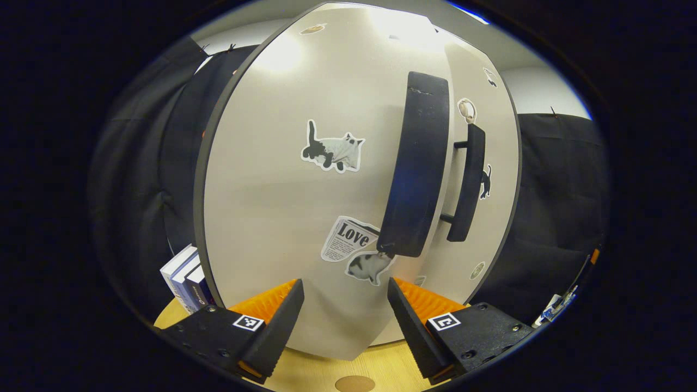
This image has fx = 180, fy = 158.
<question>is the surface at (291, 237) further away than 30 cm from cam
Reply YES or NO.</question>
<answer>NO</answer>
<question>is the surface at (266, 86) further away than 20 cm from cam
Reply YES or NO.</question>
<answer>NO</answer>
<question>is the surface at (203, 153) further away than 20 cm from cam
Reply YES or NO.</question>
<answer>NO</answer>
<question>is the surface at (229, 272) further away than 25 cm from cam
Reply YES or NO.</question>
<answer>NO</answer>
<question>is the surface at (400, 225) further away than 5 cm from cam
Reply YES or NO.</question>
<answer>YES</answer>
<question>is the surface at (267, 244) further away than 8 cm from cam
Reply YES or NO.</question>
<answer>YES</answer>
